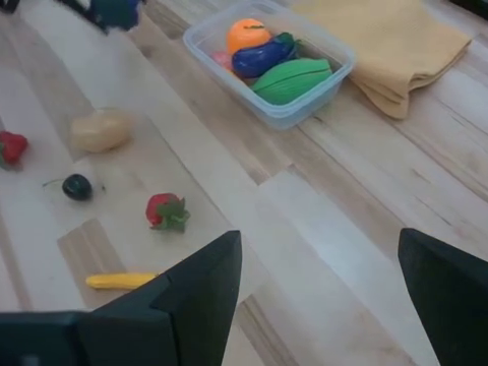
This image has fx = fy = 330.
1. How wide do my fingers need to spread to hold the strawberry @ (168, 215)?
Edge to edge, the strawberry @ (168, 215) spans 3.5cm.
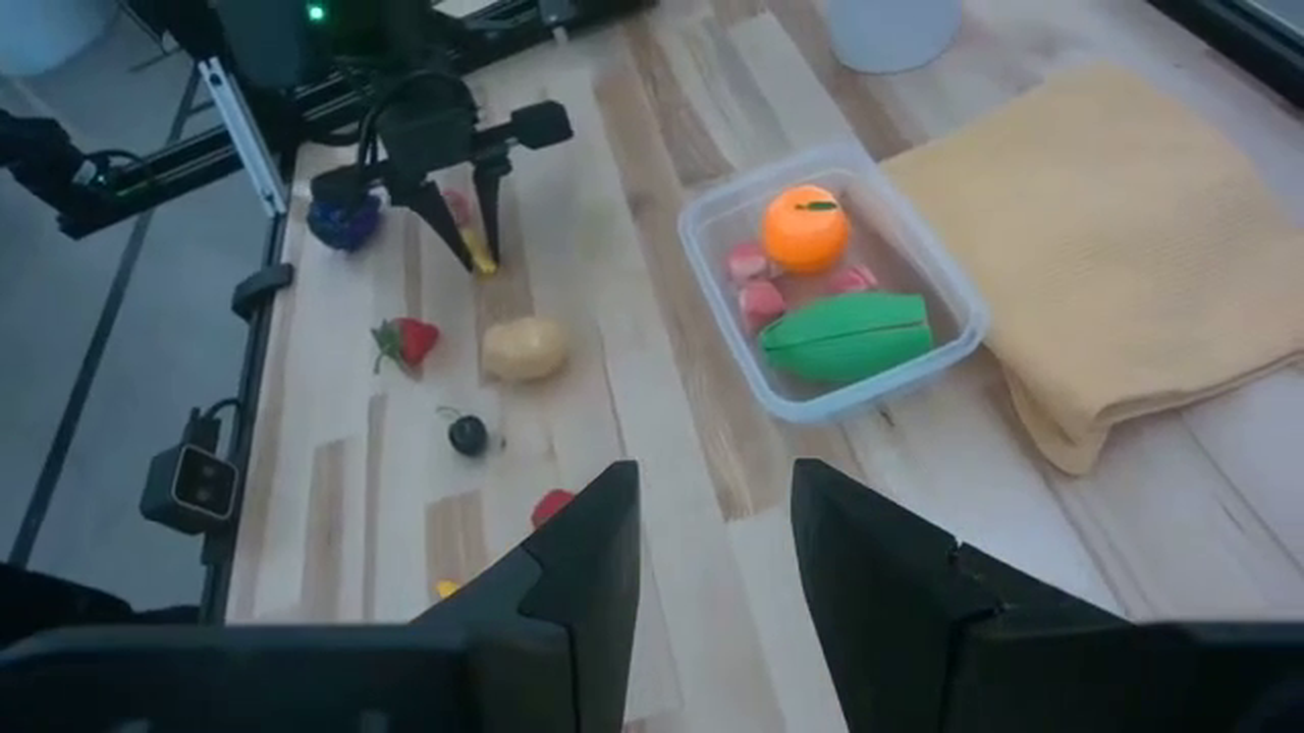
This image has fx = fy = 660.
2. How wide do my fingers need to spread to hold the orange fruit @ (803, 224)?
Edge to edge, the orange fruit @ (803, 224) spans 5.0cm.
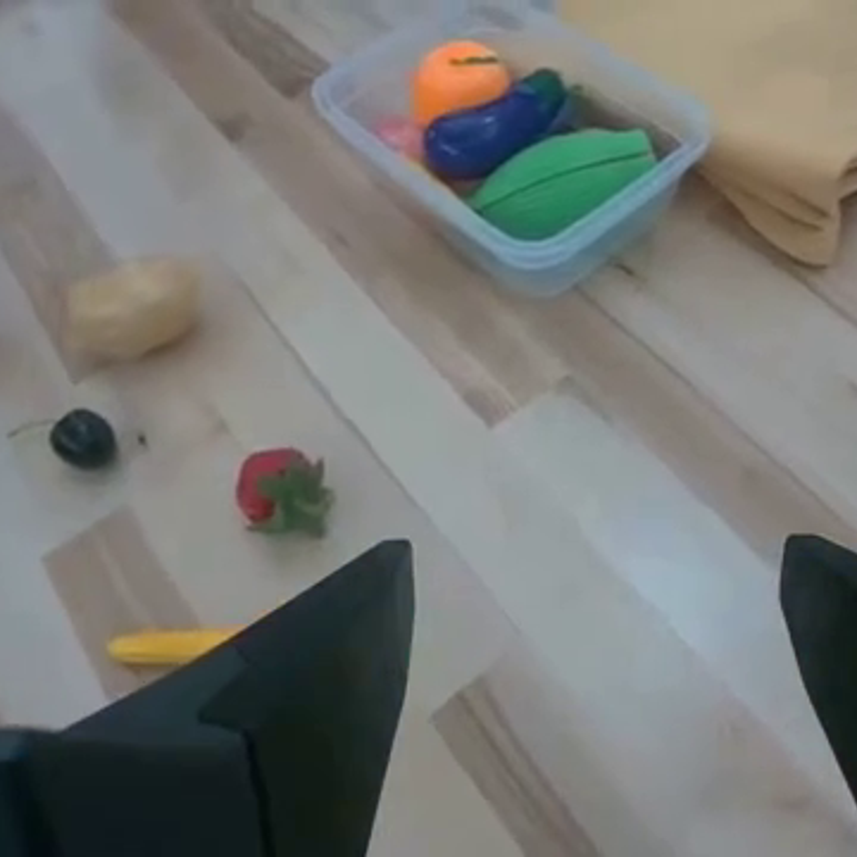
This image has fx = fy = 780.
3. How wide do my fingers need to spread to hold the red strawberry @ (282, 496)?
Edge to edge, the red strawberry @ (282, 496) spans 3.6cm.
